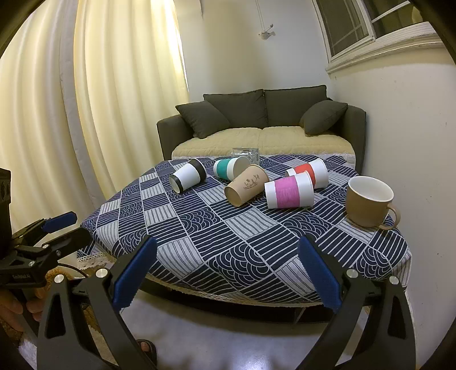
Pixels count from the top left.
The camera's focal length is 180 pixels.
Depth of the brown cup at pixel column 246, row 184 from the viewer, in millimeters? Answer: About 366 mm.
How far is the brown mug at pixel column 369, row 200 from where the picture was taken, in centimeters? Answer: About 21.4 cm.
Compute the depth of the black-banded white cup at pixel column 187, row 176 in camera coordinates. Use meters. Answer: About 0.467 m.
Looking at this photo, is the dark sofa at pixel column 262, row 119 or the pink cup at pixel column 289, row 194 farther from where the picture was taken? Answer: The dark sofa.
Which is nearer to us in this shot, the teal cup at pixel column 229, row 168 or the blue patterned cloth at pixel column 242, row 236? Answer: The blue patterned cloth.
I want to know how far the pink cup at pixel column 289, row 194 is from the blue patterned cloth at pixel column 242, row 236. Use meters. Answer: About 0.118 m.
